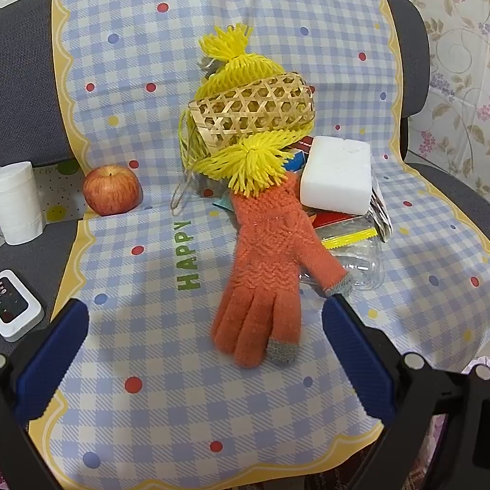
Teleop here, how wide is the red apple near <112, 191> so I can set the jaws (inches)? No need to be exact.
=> 3 inches
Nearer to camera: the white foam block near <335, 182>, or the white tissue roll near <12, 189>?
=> the white foam block
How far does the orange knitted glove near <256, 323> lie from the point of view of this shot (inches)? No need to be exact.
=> 9 inches
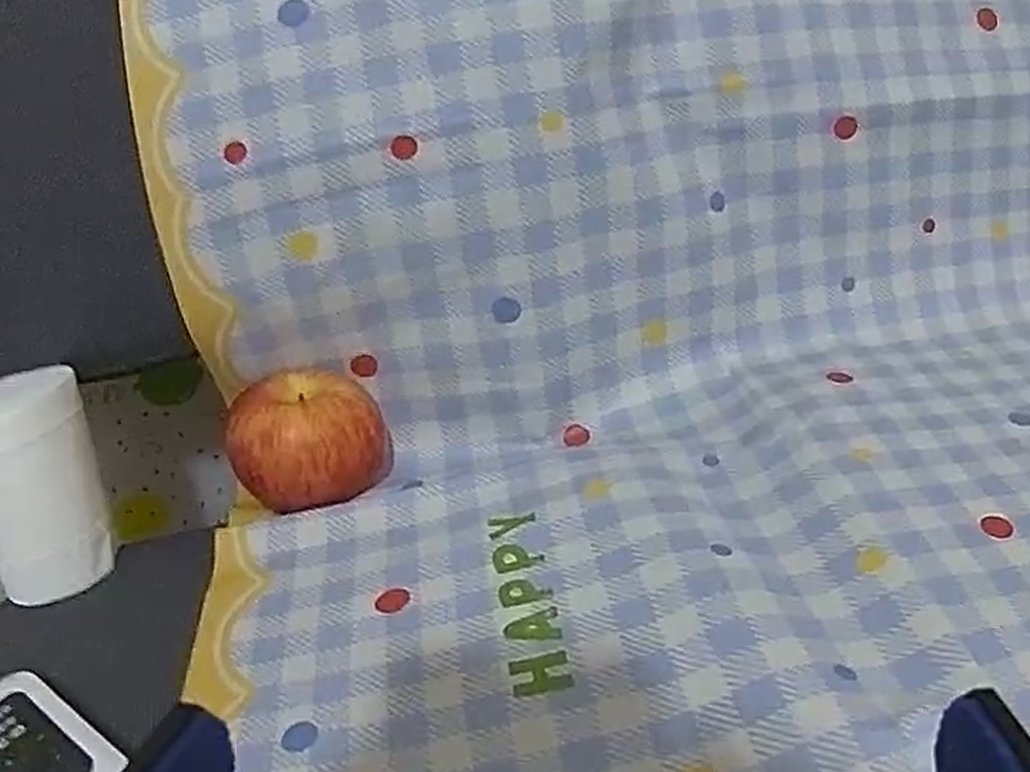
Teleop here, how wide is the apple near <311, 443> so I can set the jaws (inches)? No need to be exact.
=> 3 inches
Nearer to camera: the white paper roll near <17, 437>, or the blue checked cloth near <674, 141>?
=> the white paper roll
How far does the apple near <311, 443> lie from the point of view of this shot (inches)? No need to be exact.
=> 16 inches
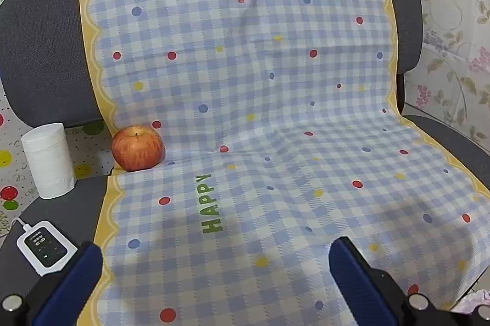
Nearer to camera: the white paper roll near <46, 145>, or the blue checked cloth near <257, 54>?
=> the white paper roll
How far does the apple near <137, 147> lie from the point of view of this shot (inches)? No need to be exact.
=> 16 inches
